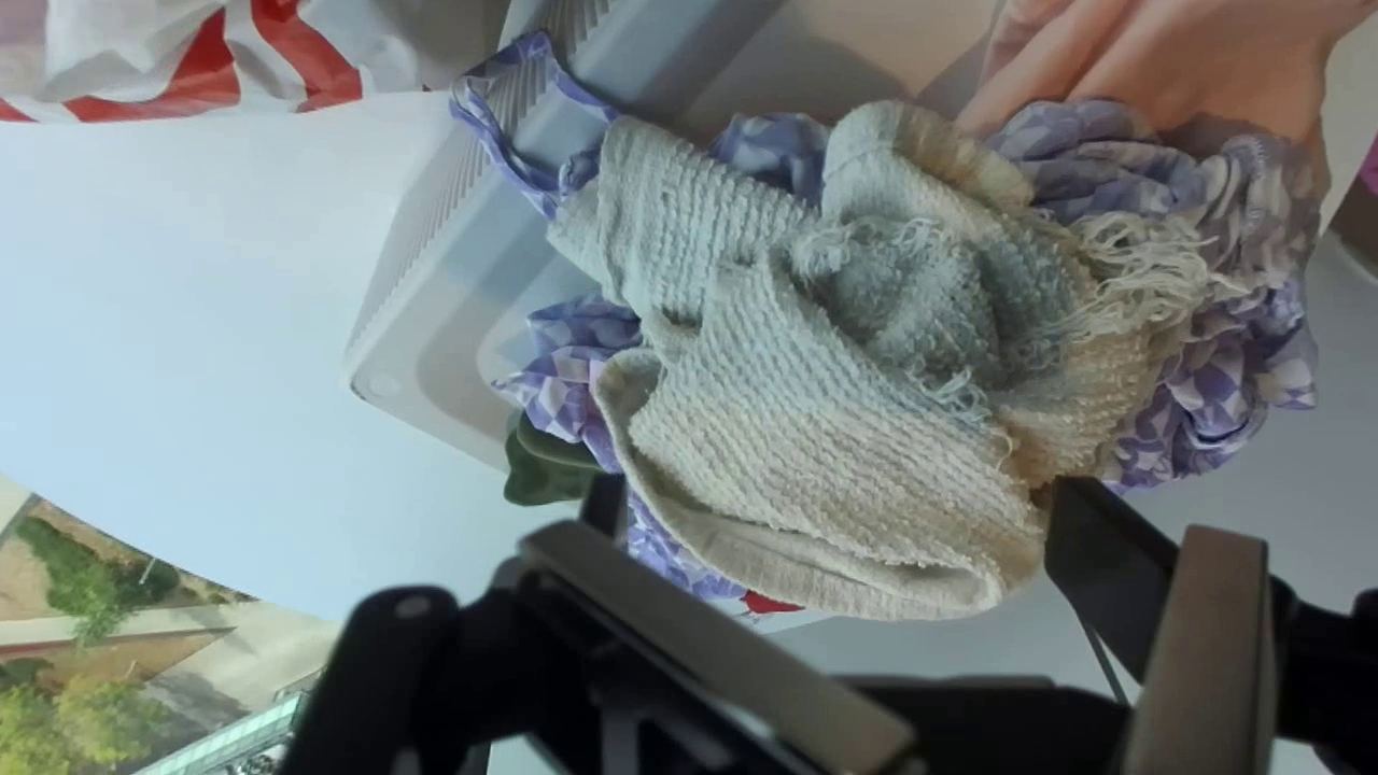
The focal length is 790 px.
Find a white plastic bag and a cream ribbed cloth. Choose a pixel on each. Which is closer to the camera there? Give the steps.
White plastic bag: pixel (108, 60), depth ~ 24.1 cm
Cream ribbed cloth: pixel (897, 364), depth ~ 21.4 cm
Comparison: 21.4 < 24.1
Closer to the camera: cream ribbed cloth
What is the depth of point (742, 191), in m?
0.23
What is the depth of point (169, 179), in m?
0.46
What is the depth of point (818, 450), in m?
0.22
